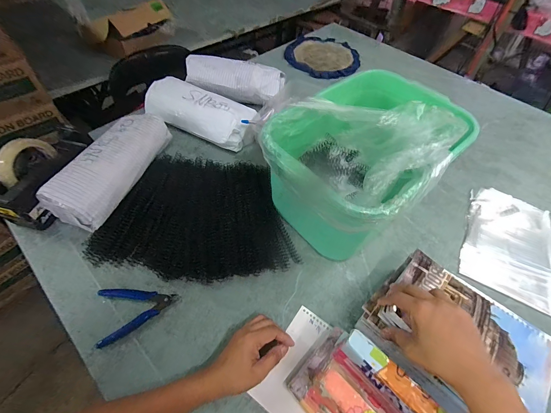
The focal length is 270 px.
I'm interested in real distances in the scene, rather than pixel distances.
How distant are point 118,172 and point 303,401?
0.497 meters

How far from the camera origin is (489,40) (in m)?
1.490

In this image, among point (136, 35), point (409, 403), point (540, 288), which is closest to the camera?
point (409, 403)

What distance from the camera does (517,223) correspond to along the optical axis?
1.912 feet

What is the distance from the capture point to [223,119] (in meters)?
0.618

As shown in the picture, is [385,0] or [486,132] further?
[385,0]

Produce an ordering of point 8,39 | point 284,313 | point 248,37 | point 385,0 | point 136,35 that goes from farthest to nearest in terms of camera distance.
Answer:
point 385,0 → point 248,37 → point 136,35 → point 8,39 → point 284,313

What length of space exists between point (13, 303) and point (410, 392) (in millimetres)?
1780

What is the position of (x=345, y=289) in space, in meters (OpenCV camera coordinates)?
(0.123, 0.145, 0.480)

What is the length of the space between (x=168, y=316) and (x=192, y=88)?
530 mm

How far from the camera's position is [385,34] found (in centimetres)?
199.9

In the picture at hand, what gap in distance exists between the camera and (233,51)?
1516mm

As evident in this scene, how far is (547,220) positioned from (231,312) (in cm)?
68.9

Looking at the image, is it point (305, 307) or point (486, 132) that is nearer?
point (305, 307)

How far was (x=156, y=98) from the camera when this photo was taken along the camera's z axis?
26.88 inches

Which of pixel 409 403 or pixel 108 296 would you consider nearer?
pixel 409 403

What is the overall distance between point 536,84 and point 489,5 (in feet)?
2.324

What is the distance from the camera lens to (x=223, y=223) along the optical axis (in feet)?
1.701

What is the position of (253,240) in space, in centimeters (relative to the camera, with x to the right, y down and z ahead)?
(-4.1, 6.4, 51.1)

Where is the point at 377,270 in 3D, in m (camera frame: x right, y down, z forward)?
(0.185, 0.116, 0.500)

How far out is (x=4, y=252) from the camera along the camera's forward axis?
1.166m

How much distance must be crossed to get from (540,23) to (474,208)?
4.802 ft

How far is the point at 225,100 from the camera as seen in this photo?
2.154 feet
